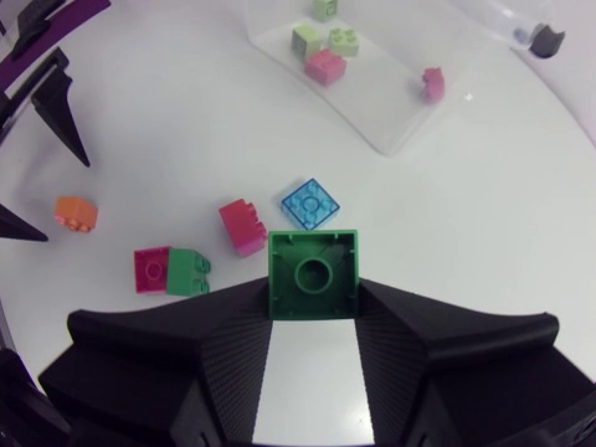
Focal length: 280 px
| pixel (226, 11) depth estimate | 31.4 cm |
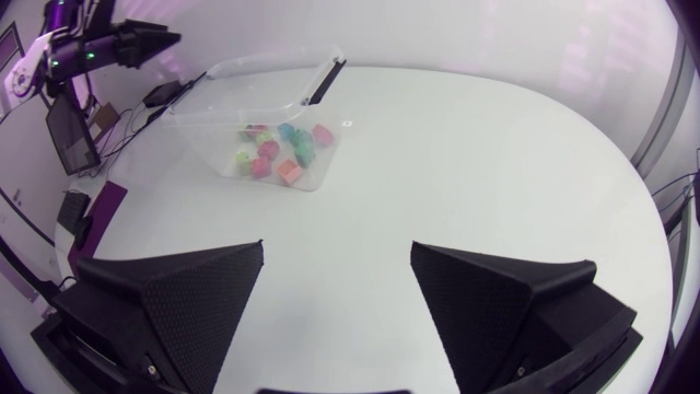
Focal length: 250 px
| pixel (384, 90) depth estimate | 55.2 cm |
